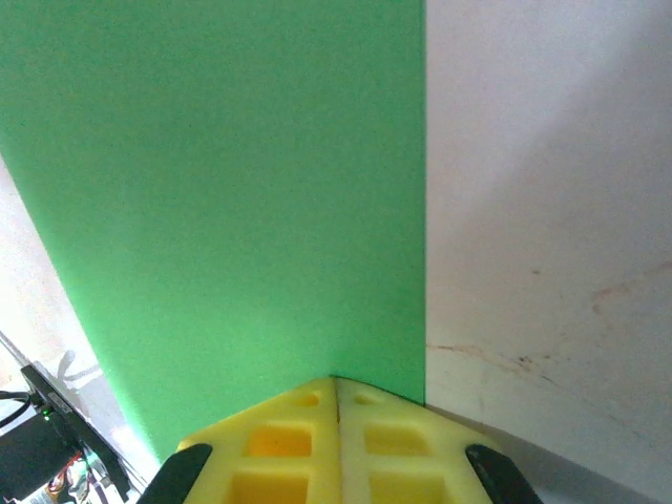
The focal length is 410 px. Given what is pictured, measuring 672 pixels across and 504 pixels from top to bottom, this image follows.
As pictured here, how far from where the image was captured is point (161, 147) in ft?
0.30

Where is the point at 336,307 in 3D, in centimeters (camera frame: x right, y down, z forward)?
(0.1, 1.1, 7.9)

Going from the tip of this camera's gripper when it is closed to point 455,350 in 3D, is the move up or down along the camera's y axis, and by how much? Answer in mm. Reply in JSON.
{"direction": "up", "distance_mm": 18}

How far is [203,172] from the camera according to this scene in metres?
0.09

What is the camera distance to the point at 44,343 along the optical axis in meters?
0.34

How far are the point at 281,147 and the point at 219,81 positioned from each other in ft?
0.06

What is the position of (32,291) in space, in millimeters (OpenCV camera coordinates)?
(-203, 26, 275)

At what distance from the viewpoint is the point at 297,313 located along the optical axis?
0.287 feet

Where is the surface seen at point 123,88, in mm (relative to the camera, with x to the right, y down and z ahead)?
(-47, -37, 92)

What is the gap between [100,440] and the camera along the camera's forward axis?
1.195 feet

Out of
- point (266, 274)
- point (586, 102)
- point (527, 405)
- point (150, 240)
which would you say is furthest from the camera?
point (150, 240)

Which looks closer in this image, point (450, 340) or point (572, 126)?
point (572, 126)

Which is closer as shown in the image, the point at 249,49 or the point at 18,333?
the point at 249,49

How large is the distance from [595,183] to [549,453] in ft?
0.14

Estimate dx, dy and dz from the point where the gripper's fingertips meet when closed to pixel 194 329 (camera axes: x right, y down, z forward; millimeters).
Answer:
(-43, -10, 30)

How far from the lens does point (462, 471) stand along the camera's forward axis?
57 mm

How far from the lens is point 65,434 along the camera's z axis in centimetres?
39.3

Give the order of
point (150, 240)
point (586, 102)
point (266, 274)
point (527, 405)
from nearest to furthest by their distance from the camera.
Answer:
point (586, 102)
point (527, 405)
point (266, 274)
point (150, 240)

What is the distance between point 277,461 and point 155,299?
0.09 metres

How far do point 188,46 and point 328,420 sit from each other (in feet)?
0.23

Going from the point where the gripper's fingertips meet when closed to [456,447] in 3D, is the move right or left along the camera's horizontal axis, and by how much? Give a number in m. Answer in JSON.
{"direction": "right", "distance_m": 0.017}

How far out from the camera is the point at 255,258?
0.289 ft

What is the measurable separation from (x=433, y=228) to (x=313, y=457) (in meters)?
0.04

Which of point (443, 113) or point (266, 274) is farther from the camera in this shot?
point (266, 274)

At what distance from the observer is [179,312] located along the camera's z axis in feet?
0.41

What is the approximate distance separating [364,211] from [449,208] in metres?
0.01

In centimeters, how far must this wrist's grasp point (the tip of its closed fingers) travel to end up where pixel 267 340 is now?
2.2
